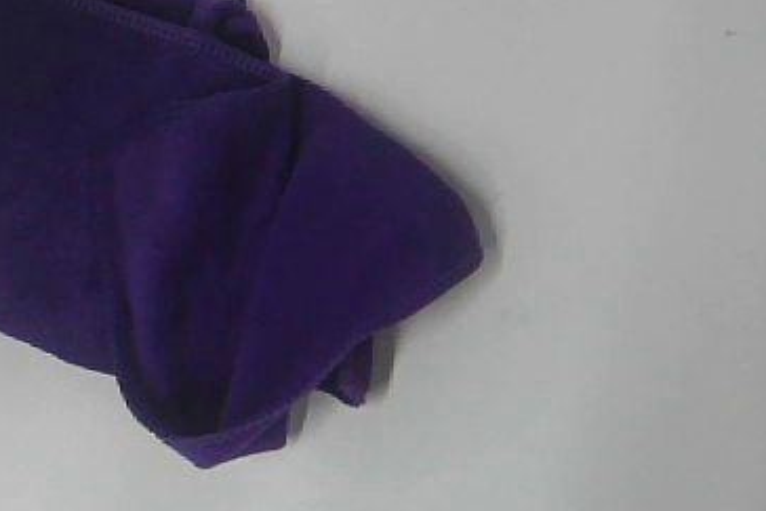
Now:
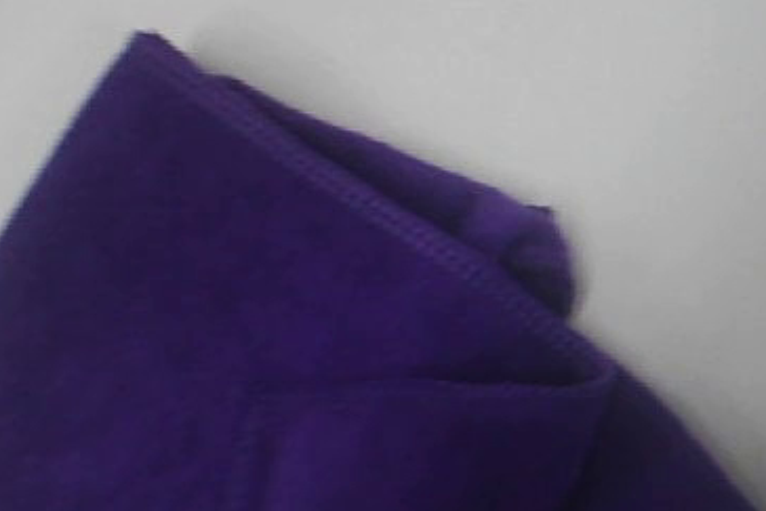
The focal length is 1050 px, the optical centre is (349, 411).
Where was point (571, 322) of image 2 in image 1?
[272, 62]
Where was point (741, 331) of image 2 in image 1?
[372, 40]
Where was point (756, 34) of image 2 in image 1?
out of view
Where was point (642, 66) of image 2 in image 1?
out of view
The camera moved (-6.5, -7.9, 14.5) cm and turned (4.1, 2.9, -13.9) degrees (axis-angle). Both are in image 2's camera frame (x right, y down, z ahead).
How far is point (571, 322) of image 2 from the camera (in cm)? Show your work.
In image 1: (272, 62)
Lens distortion: small
With the camera's turn undone = (272, 62) rotated by (-4.1, -2.9, 13.9) degrees = (297, 128)
Disparity in x = 297 - 571 = -274 px
Pixels from centre = 297 - 349 = -52 px
Depth = (focal length * move right - pixels from centre * move ahead) / disparity = (1050 * (-6.5) - (-52) * 14.5) / (-274) = (-6825 - (-754)) / (-274) = -6071 / (-274) = 22.2 cm
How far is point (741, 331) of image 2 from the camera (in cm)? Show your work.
In image 1: (372, 40)
Lens distortion: small
With the camera's turn undone = (372, 40) rotated by (-4.1, -2.9, 13.9) degrees = (397, 132)
Disparity in x = 397 - 741 = -344 px
Pixels from centre = 397 - 349 = 48 px
Depth = (focal length * move right - pixels from centre * move ahead) / disparity = (1050 * (-6.5) - 48 * 14.5) / (-344) = (-6825 - 696) / (-344) = -7521 / (-344) = 21.9 cm
